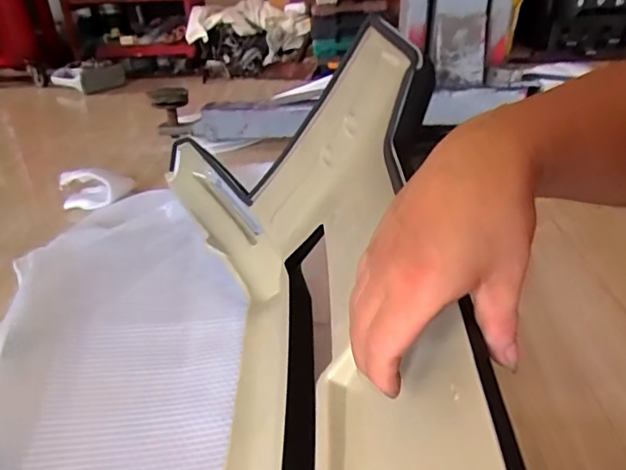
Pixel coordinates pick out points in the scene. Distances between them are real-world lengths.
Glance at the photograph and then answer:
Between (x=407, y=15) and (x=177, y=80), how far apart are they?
3.942 feet

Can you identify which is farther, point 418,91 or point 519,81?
point 519,81

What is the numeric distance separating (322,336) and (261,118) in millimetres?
893

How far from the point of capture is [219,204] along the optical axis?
0.907 meters

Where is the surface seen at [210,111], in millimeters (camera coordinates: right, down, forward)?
(-299, -355, 1484)

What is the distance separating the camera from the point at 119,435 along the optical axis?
603mm

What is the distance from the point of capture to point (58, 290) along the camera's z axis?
75.9cm

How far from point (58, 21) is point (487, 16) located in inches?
73.75

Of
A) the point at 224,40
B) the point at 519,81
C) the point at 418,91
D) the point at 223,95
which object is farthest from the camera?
the point at 224,40

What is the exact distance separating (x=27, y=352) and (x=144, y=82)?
6.437 ft

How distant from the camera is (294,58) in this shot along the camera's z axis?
99.58 inches

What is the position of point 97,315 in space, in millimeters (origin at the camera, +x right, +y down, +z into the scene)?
(-336, 126, 761)

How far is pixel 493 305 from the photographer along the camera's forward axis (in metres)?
0.267

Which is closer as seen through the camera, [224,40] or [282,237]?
[282,237]

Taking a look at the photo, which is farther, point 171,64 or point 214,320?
point 171,64

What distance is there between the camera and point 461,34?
143.5 cm

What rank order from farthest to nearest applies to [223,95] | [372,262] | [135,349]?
[223,95]
[135,349]
[372,262]

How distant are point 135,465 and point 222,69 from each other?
86.37 inches

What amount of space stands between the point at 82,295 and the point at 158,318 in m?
0.125

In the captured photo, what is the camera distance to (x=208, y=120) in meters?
1.492

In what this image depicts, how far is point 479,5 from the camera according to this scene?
146.6 cm

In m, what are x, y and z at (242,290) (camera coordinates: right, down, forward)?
(-0.121, 0.096, 0.850)

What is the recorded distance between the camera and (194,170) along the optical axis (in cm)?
96.4
